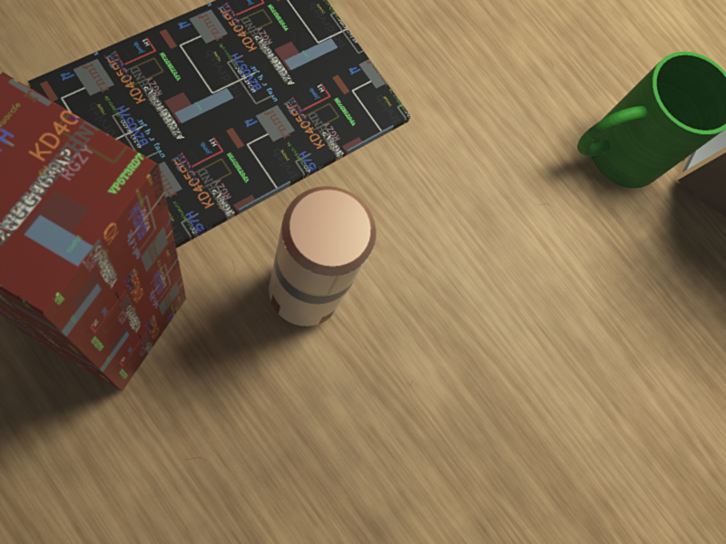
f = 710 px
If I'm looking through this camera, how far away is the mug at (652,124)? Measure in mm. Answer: Roughly 520 mm from the viewpoint.
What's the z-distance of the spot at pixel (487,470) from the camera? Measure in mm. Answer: 501 mm or so.
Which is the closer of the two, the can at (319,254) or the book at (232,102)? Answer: The can sits closer.
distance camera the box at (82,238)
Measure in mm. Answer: Estimated at 279 mm.
